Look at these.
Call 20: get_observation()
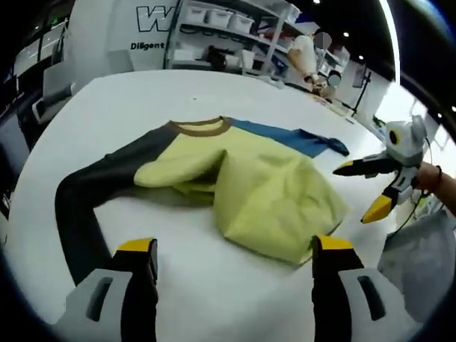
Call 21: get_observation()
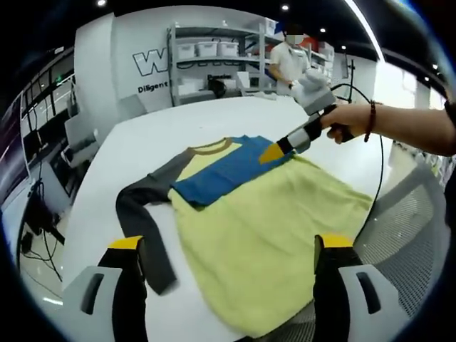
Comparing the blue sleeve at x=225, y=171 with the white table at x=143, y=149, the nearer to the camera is the blue sleeve.
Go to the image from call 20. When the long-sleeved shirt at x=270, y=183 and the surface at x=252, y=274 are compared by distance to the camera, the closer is the surface at x=252, y=274.
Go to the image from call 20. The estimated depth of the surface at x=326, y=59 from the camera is 2787 mm.
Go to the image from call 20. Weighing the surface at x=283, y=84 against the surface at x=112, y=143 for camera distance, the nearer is the surface at x=112, y=143.
